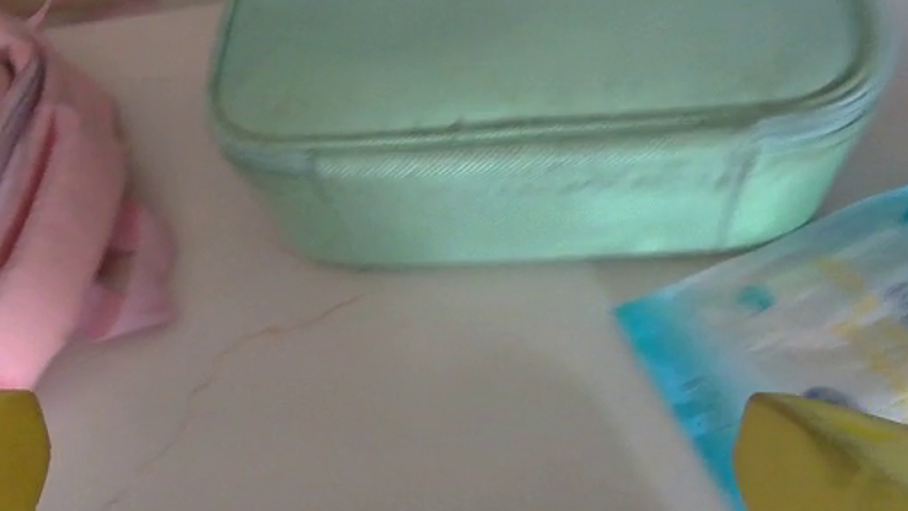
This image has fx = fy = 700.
Operator: The blue packet at (829, 322), relative to the gripper: left side or right side?
Robot: right
Operator: What forward distance along the approach axis separates the fingertips from the blue packet at (829, 322)? Give it in cm. A rough figure will do. Just the number.
Robot: 14
